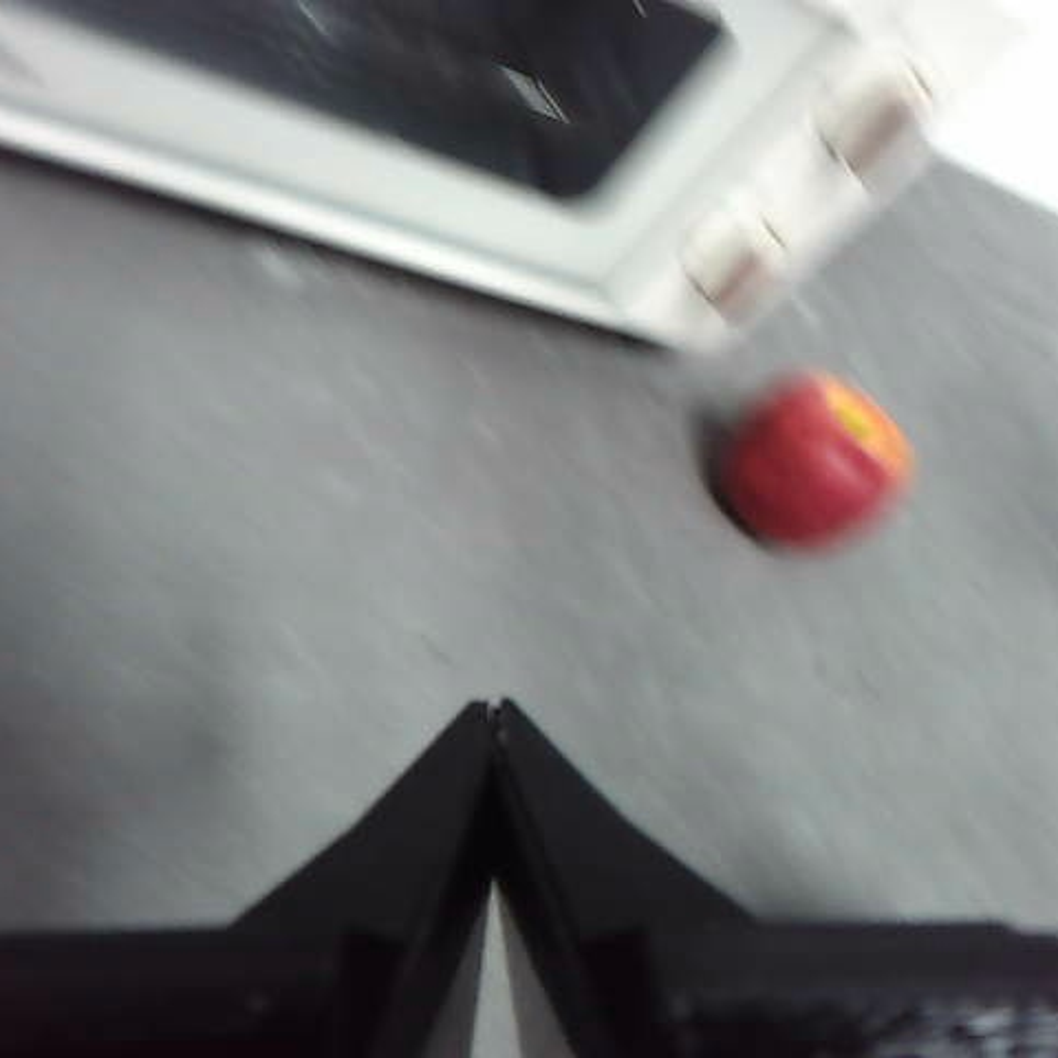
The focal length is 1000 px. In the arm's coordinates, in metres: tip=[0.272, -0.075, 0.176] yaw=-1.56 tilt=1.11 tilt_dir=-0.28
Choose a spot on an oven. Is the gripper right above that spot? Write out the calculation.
Oven: at (433, 133)
Where the gripper would land: (148, 1042)
Offset right in the image ≈ 0.019 m
Offset up in the image ≈ 0.275 m
Image right, in the arm's axes = (cos(yaw), sin(yaw)) = (cos(-1.56), sin(-1.56)) = (0.011, -1.000)
Image up, in the arm's axes = (-sin(yaw), cos(yaw)) = (1.000, 0.011)
Move = offset right * image right + offset up * image up = 0.019 * (0.011, -1.000) + 0.275 * (1.000, 0.011) = (0.275, -0.016) m
New position = tip + move = (0.272, -0.075) + (0.275, -0.016) = (0.547, -0.091) m
Length of the move = sqrt(0.275^2 + (-0.016)^2) = 0.275 m
Lined up (within 0.02 m)? 0.275 >= 0.02, so no
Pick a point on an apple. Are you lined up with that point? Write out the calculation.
Apple: at (810, 461)
Where the gripper would land: (148, 1042)
Offset right in the image ≈ 0.210 m
Offset up in the image ≈ 0.228 m
Image right, in the arm's axes = (cos(yaw), sin(yaw)) = (cos(-1.56), sin(-1.56)) = (0.011, -1.000)
Image up, in the arm's axes = (-sin(yaw), cos(yaw)) = (1.000, 0.011)
Move = offset right * image right + offset up * image up = 0.210 * (0.011, -1.000) + 0.228 * (1.000, 0.011) = (0.230, -0.207) m
New position = tip + move = (0.272, -0.075) + (0.230, -0.207) = (0.502, -0.282) m
Length of the move = sqrt(0.230^2 + (-0.207)^2) = 0.309 m
Lined up (within 0.02 m)? 0.309 >= 0.02, so no
